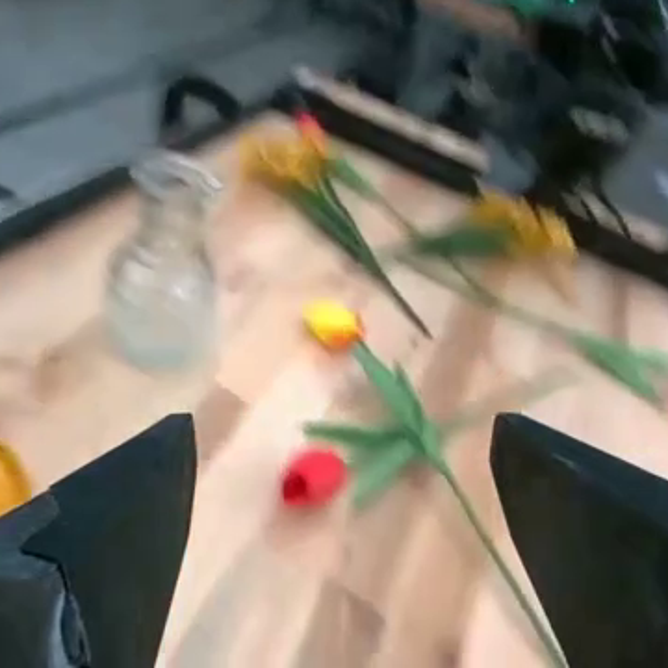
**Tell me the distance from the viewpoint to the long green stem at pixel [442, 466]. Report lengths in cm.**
About 41.2 centimetres from the camera.

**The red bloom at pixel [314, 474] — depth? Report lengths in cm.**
Close to 34.1 centimetres.

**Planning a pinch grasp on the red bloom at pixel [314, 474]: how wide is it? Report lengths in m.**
Just about 0.038 metres.

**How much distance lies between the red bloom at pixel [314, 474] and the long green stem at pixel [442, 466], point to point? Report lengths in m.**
Approximately 0.116 metres.

